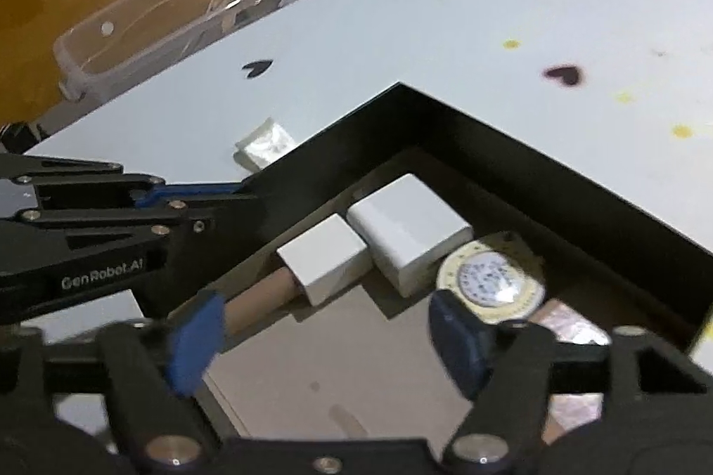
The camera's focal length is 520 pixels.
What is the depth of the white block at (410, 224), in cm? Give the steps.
True size ≈ 4.8 cm
Edges: (374, 261), (439, 197)
Apparent size = sqrt((439 - 374)^2 + (261 - 197)^2) = 91 px
Distance = focal length * true size / apparent size = 520 * 4.8 / 91 = 27.4 cm
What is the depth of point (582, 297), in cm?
21.9
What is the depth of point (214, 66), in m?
0.501
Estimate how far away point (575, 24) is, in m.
0.420
